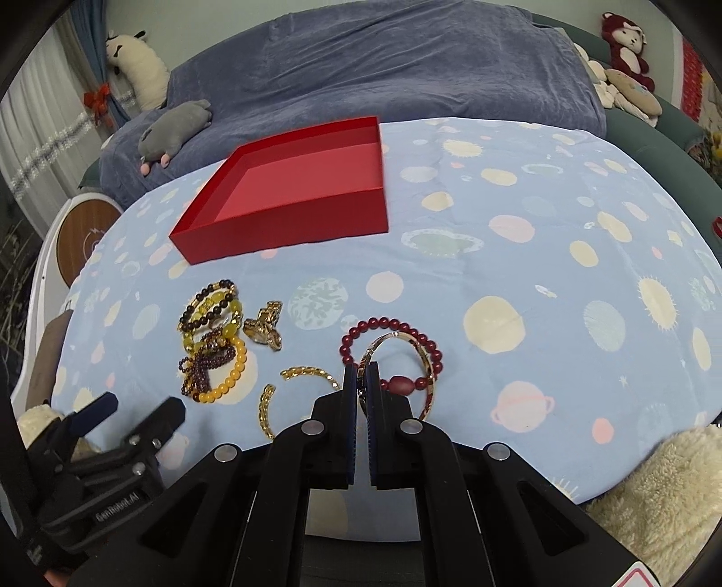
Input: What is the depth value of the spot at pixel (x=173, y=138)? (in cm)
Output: 84.8
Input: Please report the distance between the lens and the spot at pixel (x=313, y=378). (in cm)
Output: 18.4
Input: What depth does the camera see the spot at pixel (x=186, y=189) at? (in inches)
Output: 18.1
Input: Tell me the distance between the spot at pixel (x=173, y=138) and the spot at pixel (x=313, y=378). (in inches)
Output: 50.6
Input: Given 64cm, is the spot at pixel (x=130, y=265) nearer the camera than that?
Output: yep
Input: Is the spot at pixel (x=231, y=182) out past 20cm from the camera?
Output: yep
